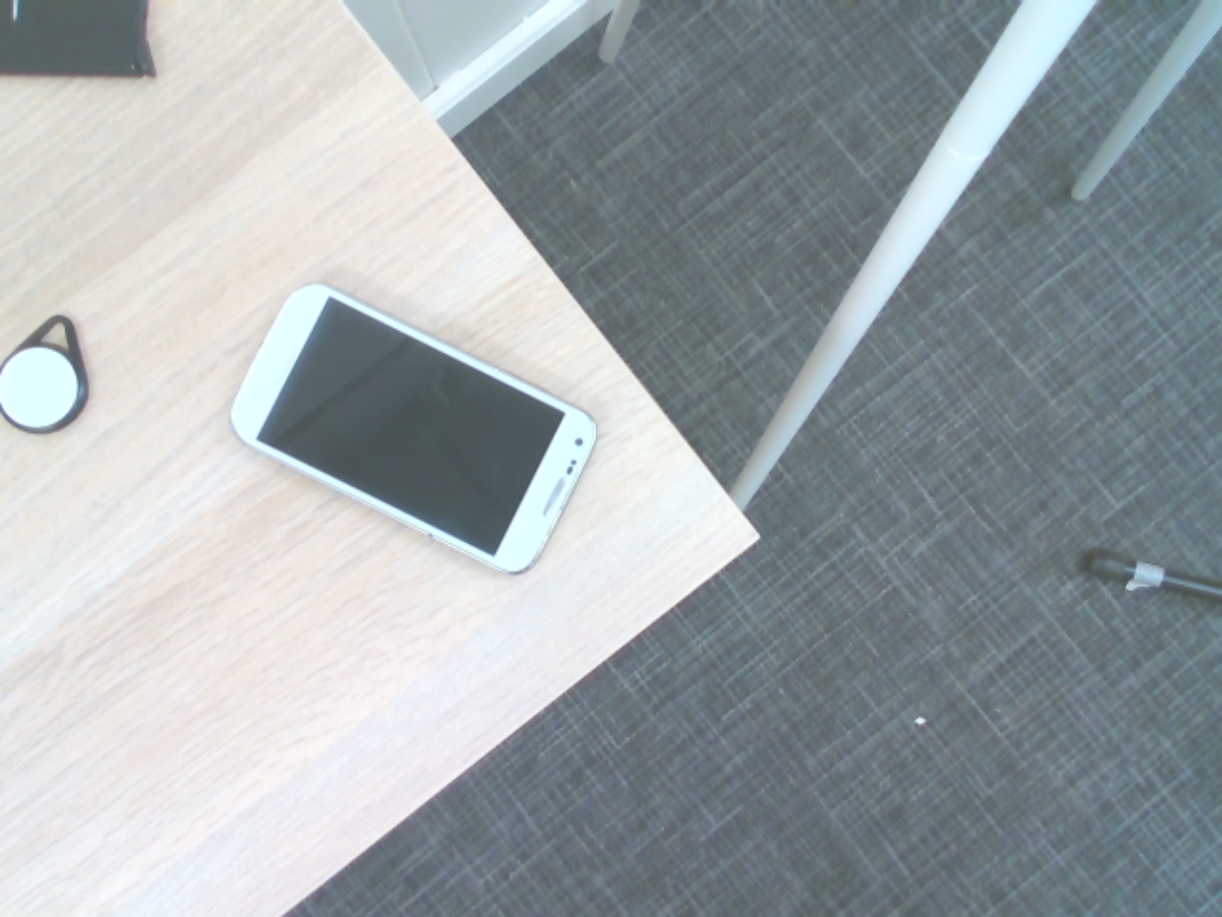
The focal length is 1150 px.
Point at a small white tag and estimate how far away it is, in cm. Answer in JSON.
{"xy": [41, 377], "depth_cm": 43.9}
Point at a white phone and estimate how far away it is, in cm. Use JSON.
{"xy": [411, 426], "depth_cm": 43.4}
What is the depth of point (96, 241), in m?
0.45
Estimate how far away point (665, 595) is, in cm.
43.7
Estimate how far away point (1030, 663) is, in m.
1.14
